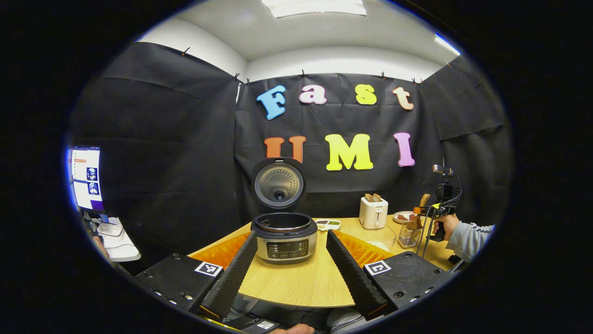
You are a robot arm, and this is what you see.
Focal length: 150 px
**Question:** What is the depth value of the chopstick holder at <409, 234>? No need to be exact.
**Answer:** 37 cm

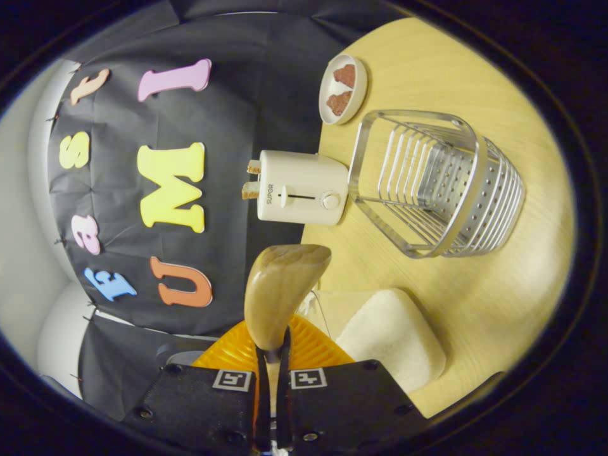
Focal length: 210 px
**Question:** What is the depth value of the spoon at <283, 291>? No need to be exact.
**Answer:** 8 cm

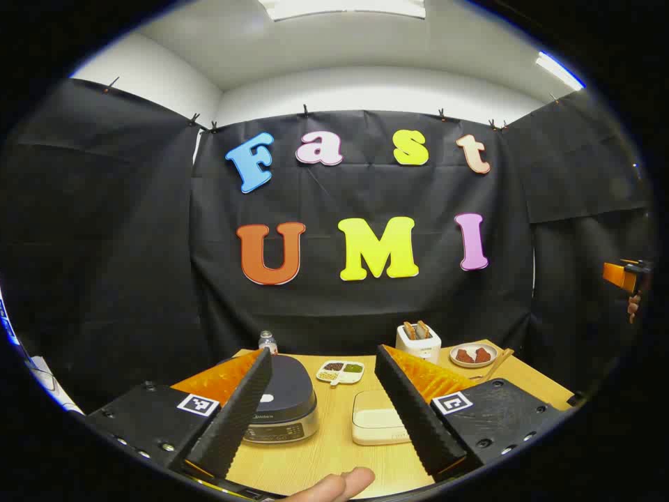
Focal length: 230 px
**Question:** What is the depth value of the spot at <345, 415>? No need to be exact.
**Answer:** 43 cm

